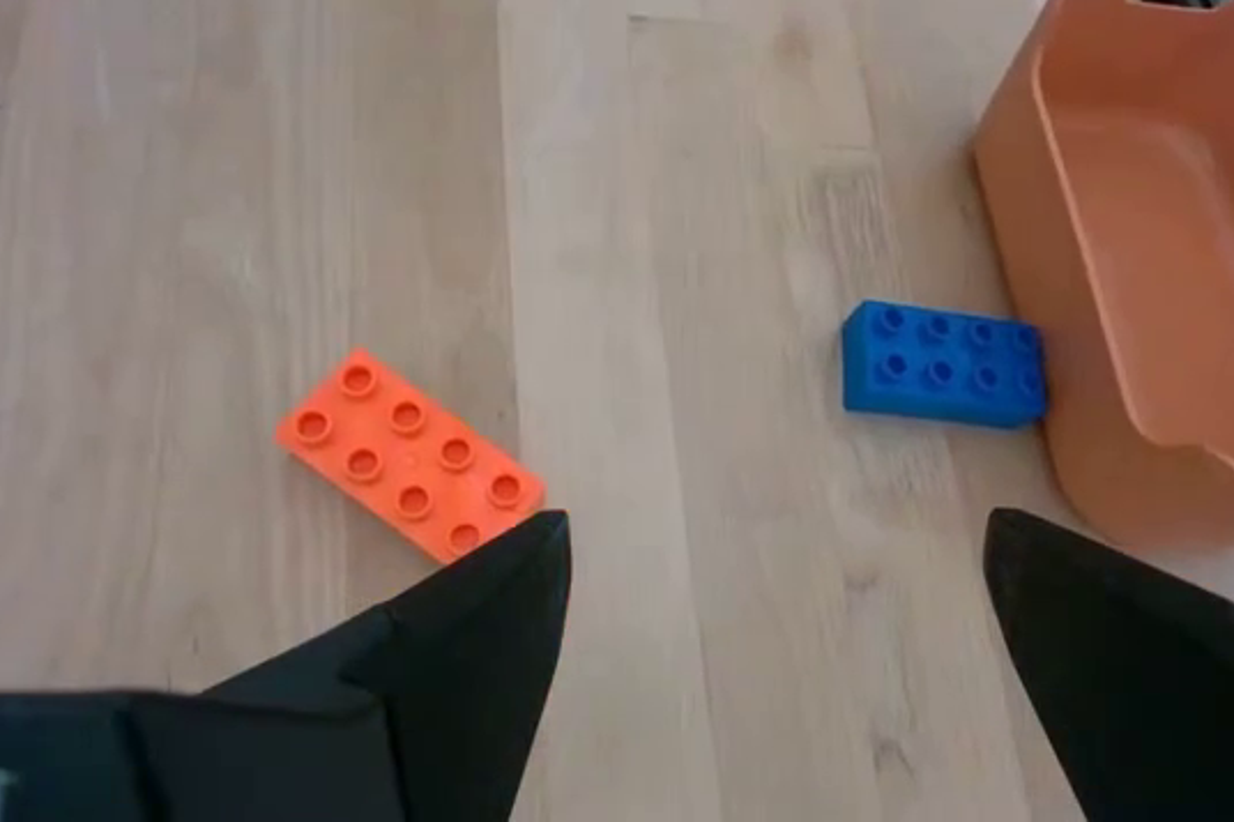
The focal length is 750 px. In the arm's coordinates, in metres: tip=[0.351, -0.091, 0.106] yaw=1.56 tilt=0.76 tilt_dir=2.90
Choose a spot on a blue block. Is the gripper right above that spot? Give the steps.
Blue block: at (942, 369)
Spot straight below the gripper: (657, 617)
Error right in the picture: about 0.086 m
Error up in the picture: about 0.076 m
Picture right, in the arm's axes = (cos(yaw), sin(yaw)) = (cos(1.56), sin(1.56)) = (0.011, 1.000)
Picture up, in the arm's axes = (-sin(yaw), cos(yaw)) = (-1.000, 0.011)
Move = error right * picture right + error up * picture up = 0.086 * (0.011, 1.000) + 0.076 * (-1.000, 0.011) = (-0.075, 0.087) m
Goal = tip + move = (0.351, -0.091) + (-0.075, 0.087) = (0.276, -0.004) m
Distance to move = sqrt((-0.075)^2 + 0.087^2) = 0.115 m
Lined up (within 0.02 m)? 0.115 >= 0.02, so no
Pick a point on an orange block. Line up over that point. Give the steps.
Orange block: at (413, 454)
Spot straight below the gripper: (657, 617)
Error right in the picture: about -0.066 m
Error up in the picture: about 0.035 m
Picture right, in the arm's axes = (cos(yaw), sin(yaw)) = (cos(1.56), sin(1.56)) = (0.011, 1.000)
Picture up, in the arm's axes = (-sin(yaw), cos(yaw)) = (-1.000, 0.011)
Move = error right * picture right + error up * picture up = -0.066 * (0.011, 1.000) + 0.035 * (-1.000, 0.011) = (-0.036, -0.066) m
Goal = tip + move = (0.351, -0.091) + (-0.036, -0.066) = (0.315, -0.157) m
Distance to move = sqrt((-0.036)^2 + (-0.066)^2) = 0.075 m
Lined up before moving (within 0.02 m)? 0.075 >= 0.02, so no
